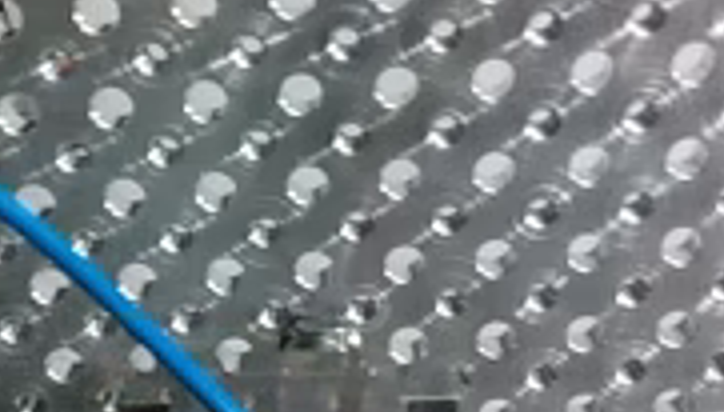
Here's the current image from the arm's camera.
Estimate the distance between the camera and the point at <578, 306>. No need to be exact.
Its depth is about 31cm.
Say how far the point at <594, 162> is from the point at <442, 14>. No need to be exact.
I'd say 5cm.
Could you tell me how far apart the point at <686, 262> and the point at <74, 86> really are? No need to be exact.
Somewhere around 16cm.
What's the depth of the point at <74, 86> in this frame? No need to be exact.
Maybe 29cm.
